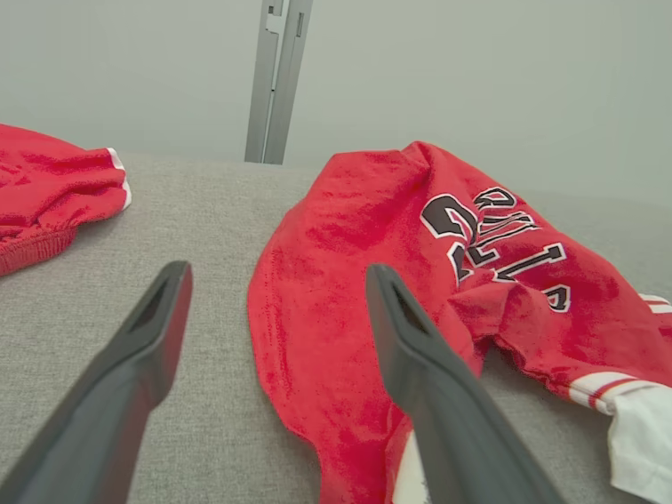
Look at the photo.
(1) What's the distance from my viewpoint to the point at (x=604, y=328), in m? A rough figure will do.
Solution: About 0.30 meters.
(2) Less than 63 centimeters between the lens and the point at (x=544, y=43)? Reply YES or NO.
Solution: NO
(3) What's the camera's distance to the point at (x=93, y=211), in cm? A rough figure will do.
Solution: Maybe 28 centimeters.
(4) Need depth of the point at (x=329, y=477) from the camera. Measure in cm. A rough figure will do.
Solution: Depth: 17 centimeters.
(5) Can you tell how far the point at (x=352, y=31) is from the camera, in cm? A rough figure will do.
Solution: Close to 73 centimeters.
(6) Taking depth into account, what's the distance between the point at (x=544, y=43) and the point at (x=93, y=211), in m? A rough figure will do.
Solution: 0.84 meters or so.
